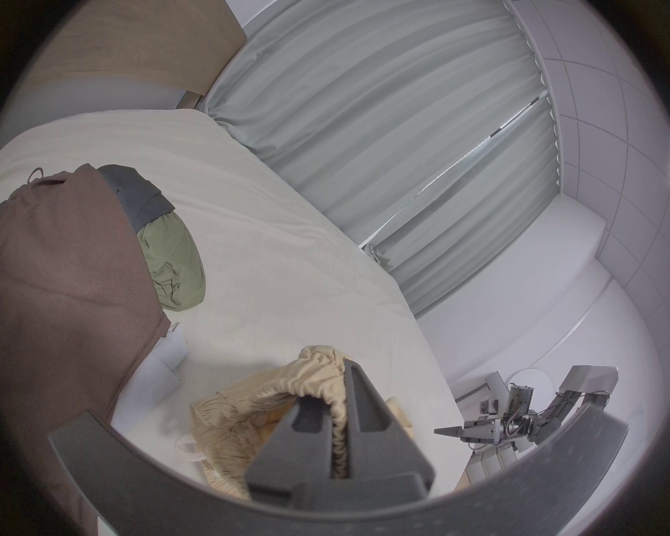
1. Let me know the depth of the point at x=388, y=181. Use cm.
111.7
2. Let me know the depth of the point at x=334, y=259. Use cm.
76.2
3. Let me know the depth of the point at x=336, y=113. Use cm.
83.6
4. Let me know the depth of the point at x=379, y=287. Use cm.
105.0
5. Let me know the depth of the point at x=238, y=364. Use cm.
20.2
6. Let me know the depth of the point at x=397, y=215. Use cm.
129.4
